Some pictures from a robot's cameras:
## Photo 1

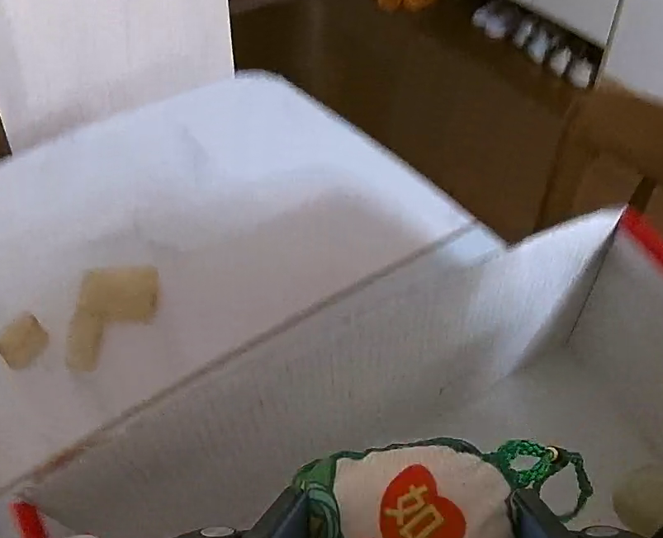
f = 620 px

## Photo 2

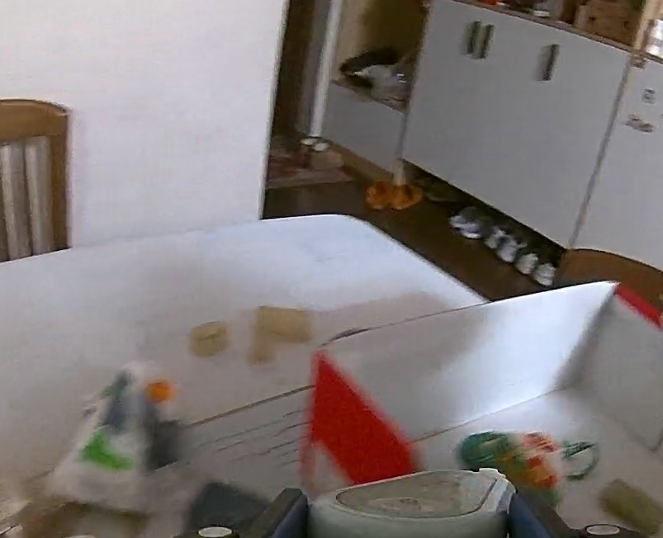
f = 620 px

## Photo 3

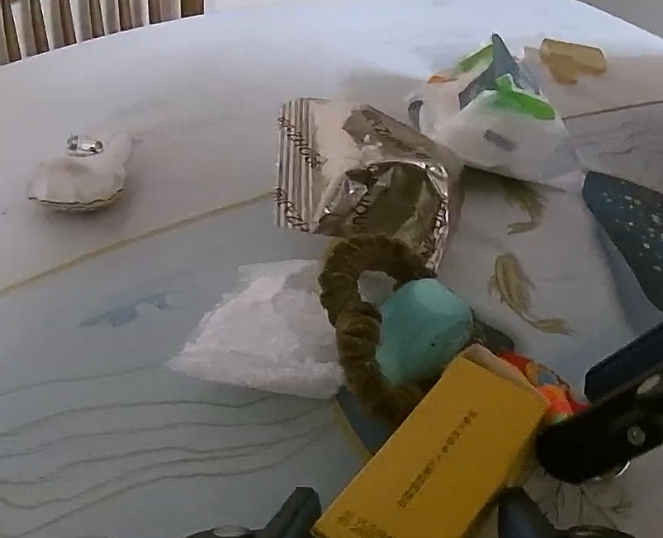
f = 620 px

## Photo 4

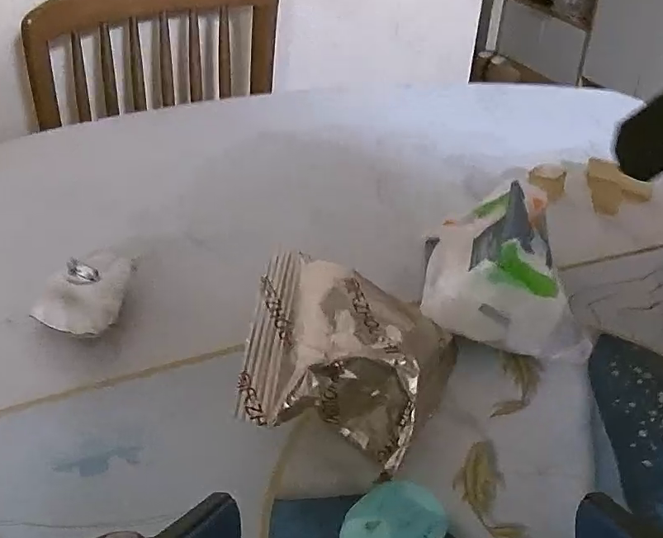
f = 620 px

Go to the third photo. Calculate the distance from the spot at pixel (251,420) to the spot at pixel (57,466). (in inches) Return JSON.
{"estimate_in": 2.6}

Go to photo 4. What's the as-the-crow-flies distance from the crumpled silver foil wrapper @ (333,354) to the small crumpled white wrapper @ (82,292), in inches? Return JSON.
{"estimate_in": 5.2}

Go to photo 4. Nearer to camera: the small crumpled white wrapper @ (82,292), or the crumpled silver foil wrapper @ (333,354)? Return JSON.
{"estimate": "crumpled silver foil wrapper"}

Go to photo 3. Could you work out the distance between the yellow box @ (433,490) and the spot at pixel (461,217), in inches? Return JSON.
{"estimate_in": 6.7}

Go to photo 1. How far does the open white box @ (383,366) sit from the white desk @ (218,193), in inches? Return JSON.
{"estimate_in": 8.8}

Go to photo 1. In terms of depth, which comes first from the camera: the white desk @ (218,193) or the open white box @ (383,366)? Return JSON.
{"estimate": "open white box"}

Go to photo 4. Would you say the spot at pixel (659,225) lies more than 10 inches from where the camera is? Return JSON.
{"estimate": true}

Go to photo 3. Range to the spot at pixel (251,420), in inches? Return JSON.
{"estimate_in": 7.6}

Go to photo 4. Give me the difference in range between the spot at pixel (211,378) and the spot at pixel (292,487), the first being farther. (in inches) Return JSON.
{"estimate_in": 1.7}

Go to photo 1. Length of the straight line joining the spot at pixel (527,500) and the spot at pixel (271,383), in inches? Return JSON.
{"estimate_in": 4.7}

